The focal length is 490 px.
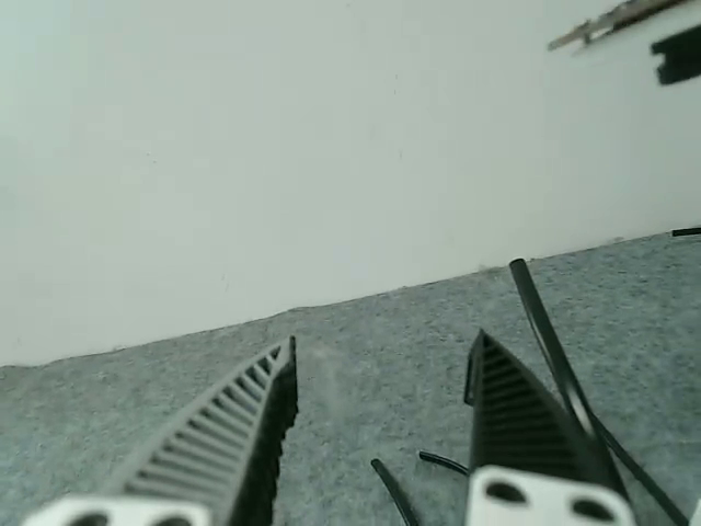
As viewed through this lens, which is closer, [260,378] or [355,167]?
[260,378]

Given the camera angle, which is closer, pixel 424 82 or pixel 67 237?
pixel 424 82

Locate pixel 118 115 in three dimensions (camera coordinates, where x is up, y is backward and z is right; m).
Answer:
(0.128, -0.429, -0.198)

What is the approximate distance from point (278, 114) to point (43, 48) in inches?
7.87

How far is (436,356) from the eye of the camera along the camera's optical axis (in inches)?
14.76

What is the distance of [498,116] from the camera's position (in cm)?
42.7

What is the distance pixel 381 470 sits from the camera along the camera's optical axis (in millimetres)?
285

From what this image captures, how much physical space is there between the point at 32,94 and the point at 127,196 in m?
0.11

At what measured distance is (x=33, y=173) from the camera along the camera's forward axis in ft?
1.47

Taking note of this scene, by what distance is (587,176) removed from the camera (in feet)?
1.46

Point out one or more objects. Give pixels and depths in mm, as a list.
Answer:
- pale wall (330, 143): 436 mm

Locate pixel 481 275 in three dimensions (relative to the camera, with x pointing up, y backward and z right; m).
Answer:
(-0.012, -0.478, 0.129)

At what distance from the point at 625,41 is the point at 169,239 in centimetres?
43.3

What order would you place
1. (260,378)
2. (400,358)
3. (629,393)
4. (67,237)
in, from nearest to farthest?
(260,378), (629,393), (400,358), (67,237)

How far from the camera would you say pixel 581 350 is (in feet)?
1.14

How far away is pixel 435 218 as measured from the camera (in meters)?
0.46

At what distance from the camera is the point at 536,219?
461 millimetres

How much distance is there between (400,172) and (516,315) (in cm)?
15.9
